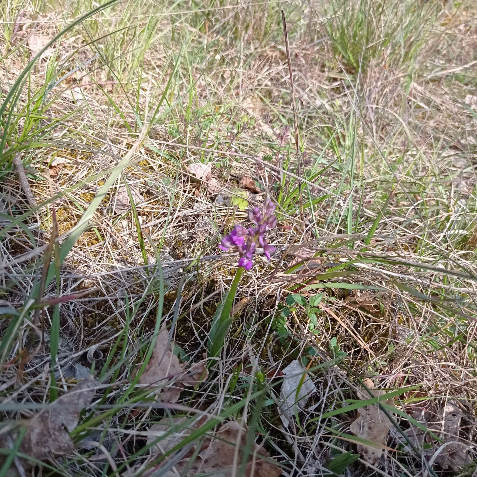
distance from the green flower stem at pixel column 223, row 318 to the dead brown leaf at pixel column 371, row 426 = 12.3 centimeters
